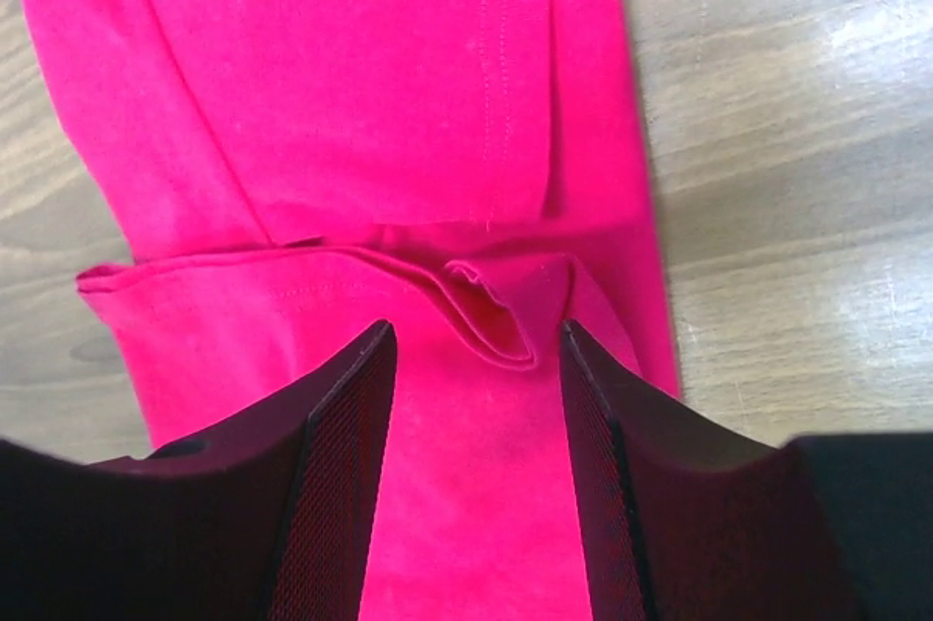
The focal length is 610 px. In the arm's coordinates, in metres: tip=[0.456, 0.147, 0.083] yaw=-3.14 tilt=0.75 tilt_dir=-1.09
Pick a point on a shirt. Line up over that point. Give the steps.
Shirt: at (356, 65)
Where the gripper would land: (540, 283)
Error right in the image ≈ -0.070 m
Error up in the image ≈ 0.070 m
Image right, in the arm's axes = (cos(yaw), sin(yaw)) = (cos(-3.14), sin(-3.14)) = (-1.000, -0.002)
Image up, in the arm's axes = (-sin(yaw), cos(yaw)) = (0.002, -1.000)
Move = error right × image right + error up × image up = -0.070 × (-1.000, -0.002) + 0.070 × (0.002, -1.000) = (0.070, -0.070) m
New position = tip + move = (0.456, 0.147) + (0.070, -0.070) = (0.526, 0.077) m
Length of the move = √(0.070² + (-0.070)²) = 0.099 m
Lined up before moving (within 0.02 m)? 0.099 ≥ 0.02, so no
